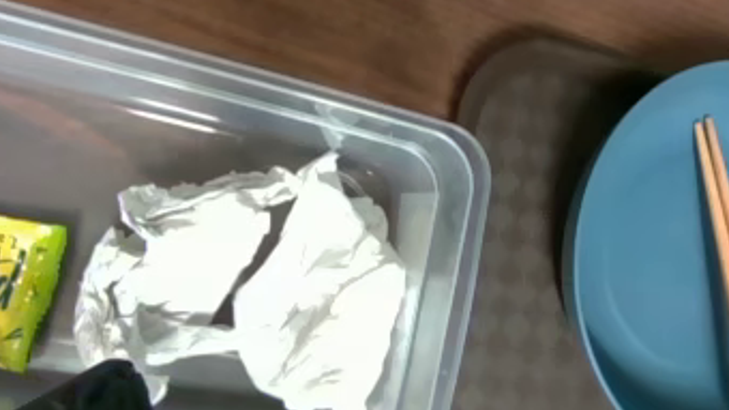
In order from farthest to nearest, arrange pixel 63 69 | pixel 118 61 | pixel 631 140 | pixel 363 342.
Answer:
pixel 631 140 → pixel 63 69 → pixel 363 342 → pixel 118 61

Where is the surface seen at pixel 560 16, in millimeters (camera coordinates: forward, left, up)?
(357, -105, 101)

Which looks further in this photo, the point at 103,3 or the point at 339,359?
the point at 103,3

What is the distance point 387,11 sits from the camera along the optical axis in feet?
1.111

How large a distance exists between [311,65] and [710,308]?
0.249 m

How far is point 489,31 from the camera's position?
349 millimetres

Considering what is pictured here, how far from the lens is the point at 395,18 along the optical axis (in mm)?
339

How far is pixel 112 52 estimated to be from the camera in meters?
0.224

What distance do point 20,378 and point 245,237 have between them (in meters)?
0.107

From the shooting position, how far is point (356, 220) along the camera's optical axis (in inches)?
11.47

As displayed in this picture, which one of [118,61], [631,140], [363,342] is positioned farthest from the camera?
[631,140]

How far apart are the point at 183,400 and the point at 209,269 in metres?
0.069

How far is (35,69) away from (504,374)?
250 mm

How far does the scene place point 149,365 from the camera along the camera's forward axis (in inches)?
11.31

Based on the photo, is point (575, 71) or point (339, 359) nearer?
point (339, 359)

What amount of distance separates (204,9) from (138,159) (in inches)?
2.89

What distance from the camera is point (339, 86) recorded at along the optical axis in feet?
1.092

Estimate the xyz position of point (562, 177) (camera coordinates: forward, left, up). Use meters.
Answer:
(0.353, -0.103, 0.014)

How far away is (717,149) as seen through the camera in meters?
0.353

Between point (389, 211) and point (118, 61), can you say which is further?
point (389, 211)

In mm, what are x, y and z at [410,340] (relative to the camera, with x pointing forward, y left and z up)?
(268, -18, -51)

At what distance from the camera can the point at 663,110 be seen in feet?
1.106

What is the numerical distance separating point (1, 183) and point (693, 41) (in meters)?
0.352
